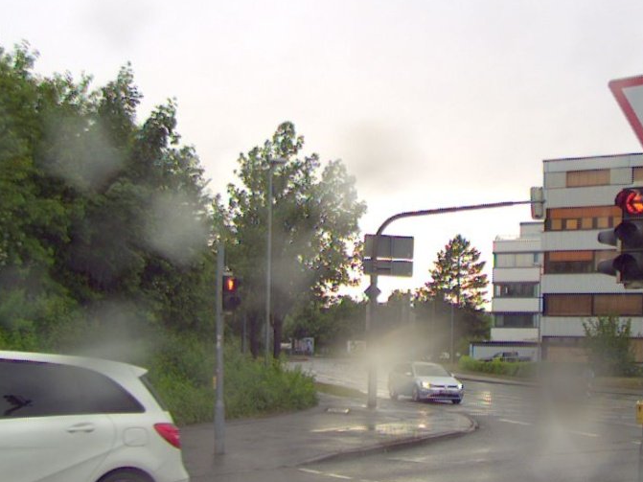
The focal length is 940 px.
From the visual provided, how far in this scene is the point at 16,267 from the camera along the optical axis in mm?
20470

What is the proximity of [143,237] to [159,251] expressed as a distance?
8.12 feet

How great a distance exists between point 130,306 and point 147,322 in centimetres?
63

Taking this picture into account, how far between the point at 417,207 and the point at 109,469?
23.4 m

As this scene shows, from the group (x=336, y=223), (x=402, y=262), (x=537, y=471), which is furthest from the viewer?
(x=336, y=223)

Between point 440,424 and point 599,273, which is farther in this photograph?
point 440,424

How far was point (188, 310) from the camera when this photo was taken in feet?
92.3

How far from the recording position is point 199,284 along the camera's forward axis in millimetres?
30410

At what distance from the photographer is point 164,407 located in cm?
770

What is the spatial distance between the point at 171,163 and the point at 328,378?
15936 millimetres

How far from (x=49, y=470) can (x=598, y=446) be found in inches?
500

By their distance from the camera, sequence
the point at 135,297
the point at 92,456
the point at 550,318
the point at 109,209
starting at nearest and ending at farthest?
1. the point at 92,456
2. the point at 109,209
3. the point at 135,297
4. the point at 550,318

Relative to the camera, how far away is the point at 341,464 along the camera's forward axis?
42.4ft

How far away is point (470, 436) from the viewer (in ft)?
59.7

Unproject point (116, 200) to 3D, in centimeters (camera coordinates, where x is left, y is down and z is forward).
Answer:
(475, -87, 2198)

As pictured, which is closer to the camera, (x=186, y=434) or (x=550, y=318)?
(x=186, y=434)

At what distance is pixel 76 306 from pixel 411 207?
1188 cm

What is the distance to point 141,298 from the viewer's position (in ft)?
81.7

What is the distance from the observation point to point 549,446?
16893mm

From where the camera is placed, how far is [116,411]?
7.37 meters

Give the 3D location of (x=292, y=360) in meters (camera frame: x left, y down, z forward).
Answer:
(0.77, 3.09, 24.95)

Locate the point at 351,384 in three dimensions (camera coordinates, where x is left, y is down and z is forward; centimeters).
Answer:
(-113, 533, 3614)

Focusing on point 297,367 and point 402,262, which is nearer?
point 297,367
